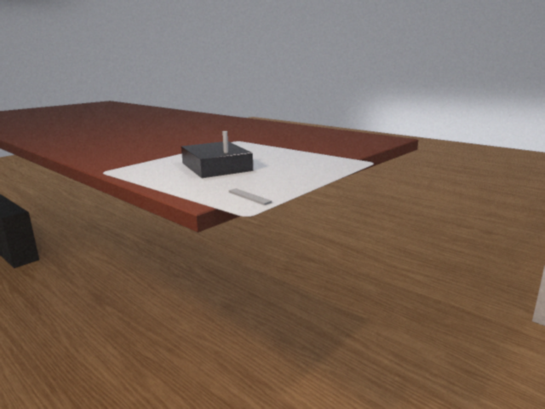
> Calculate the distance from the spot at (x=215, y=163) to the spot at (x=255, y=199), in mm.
Roughly 174 mm
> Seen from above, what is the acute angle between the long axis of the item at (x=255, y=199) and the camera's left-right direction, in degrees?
Roughly 48 degrees
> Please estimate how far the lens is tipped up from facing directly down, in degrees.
Roughly 70 degrees
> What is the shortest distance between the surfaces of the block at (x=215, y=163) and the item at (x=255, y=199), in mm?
Roughly 100 mm
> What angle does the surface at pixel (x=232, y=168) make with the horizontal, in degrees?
Roughly 90 degrees
